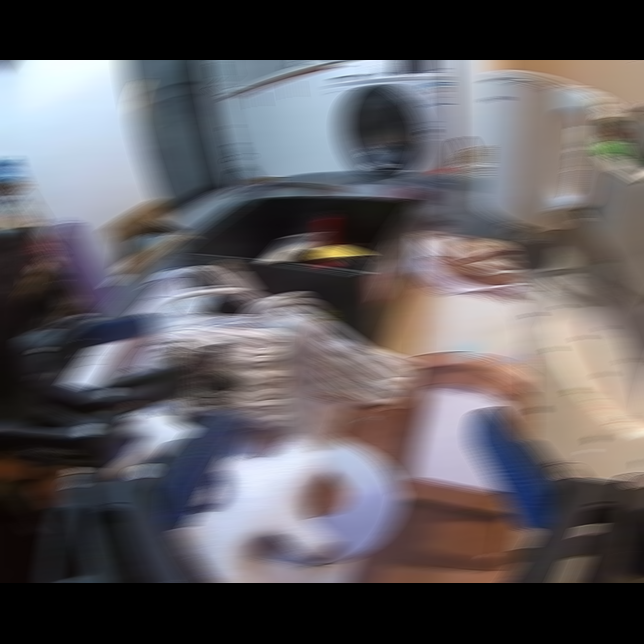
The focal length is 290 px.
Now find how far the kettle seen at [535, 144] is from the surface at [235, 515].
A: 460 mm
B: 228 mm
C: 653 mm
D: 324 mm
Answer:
A
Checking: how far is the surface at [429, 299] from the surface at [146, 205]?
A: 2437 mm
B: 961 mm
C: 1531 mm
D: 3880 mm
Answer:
C
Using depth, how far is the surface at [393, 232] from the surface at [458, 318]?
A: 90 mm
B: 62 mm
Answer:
A
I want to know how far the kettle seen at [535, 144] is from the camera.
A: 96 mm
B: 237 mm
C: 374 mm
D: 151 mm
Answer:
B
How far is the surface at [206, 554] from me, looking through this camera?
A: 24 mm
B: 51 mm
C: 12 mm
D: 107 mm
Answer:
D
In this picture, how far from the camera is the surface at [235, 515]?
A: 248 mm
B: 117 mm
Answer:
B
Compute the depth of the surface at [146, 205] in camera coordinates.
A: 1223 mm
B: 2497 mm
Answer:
A
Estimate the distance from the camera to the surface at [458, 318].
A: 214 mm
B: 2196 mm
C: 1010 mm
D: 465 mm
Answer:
A
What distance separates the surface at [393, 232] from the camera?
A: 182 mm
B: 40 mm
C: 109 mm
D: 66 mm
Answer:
A
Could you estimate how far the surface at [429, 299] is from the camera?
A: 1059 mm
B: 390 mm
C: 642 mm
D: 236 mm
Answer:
D
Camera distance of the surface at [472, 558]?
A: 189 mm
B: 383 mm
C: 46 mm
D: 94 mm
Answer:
D
